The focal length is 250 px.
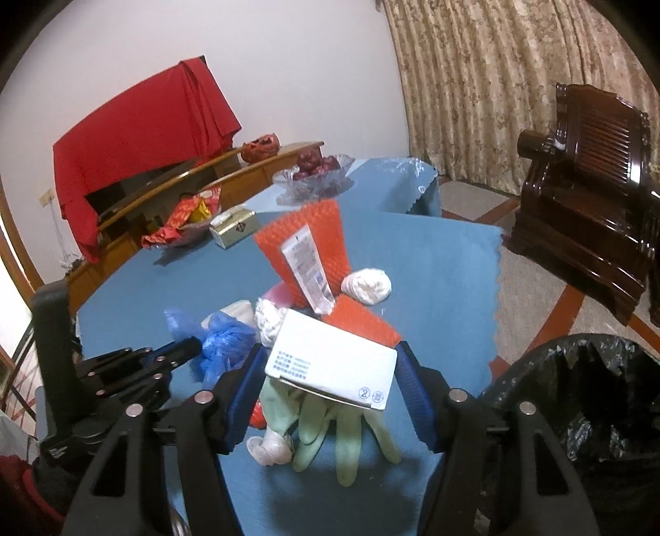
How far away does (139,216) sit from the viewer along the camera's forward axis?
1.321m

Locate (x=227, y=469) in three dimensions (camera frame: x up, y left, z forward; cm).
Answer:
(-19.7, 10.7, 19.4)

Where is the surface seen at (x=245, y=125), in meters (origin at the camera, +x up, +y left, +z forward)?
(1.095, 0.603, 1.476)

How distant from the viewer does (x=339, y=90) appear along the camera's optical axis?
1.676m

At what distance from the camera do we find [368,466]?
0.592 ft

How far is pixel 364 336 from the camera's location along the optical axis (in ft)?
0.703

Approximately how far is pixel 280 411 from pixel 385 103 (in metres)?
2.557

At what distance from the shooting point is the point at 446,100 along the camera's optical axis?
161.4cm

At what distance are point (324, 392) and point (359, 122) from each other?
2334 millimetres

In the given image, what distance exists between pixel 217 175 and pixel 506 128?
6.850ft

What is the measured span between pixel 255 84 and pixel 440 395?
201.0cm

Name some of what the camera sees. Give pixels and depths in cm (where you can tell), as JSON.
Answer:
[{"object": "white box", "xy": [334, 363], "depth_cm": 10.5}, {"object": "black trash bag", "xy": [586, 412]}, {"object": "gloves", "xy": [348, 440], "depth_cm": 19.5}]

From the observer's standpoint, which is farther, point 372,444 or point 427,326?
point 427,326

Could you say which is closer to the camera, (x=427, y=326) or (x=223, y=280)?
(x=427, y=326)

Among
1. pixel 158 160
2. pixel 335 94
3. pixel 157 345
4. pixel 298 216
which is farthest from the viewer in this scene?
pixel 335 94

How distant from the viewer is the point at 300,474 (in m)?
0.184

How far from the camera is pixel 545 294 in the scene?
2.652 ft

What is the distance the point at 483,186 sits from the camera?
70.55 inches
